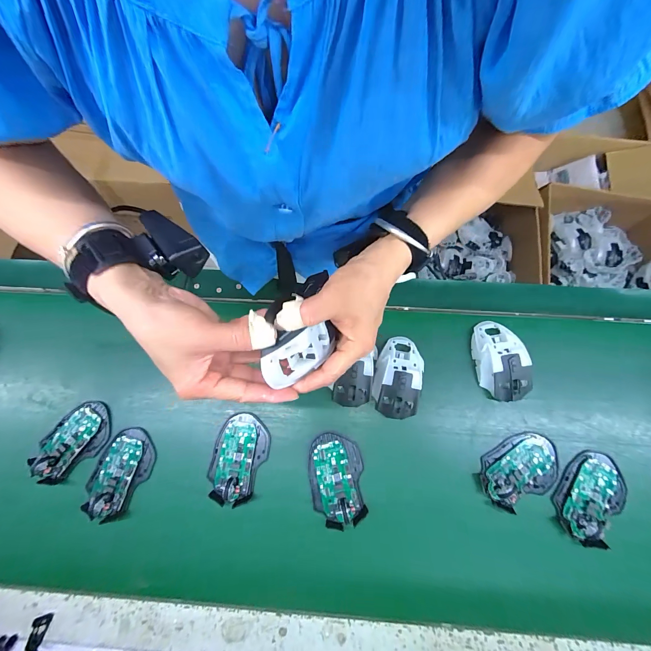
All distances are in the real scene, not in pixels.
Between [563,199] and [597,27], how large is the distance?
4.847ft

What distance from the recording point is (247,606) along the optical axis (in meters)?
0.394

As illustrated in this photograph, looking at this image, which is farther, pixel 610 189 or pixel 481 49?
pixel 610 189

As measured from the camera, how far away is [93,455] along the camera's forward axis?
44.7 centimetres

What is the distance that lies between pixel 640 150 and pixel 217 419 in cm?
184.5

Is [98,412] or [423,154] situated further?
[98,412]

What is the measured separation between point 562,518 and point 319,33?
554mm

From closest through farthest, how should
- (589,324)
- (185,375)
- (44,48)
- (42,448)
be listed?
(44,48), (185,375), (42,448), (589,324)

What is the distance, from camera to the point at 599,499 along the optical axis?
401 millimetres

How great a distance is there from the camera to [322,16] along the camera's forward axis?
0.455ft

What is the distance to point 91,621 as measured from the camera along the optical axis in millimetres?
389

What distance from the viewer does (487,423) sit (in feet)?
1.447

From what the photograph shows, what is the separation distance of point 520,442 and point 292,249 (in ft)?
1.308

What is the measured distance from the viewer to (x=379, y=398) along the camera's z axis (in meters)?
0.437

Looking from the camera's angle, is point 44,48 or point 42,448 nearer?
point 44,48

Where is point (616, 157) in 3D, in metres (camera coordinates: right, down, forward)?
(1.231, -0.713, 1.324)

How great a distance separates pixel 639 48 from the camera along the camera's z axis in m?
0.151

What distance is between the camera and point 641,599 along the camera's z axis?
0.481 metres

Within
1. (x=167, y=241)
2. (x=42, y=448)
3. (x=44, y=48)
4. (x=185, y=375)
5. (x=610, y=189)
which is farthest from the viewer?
(x=610, y=189)

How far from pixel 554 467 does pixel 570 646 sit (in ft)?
0.647

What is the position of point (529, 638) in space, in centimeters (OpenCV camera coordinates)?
(24.4, 37.6, 37.5)

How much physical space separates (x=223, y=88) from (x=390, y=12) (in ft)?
0.277

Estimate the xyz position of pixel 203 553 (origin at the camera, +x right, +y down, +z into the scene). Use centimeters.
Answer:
(-17.2, 32.2, 44.1)
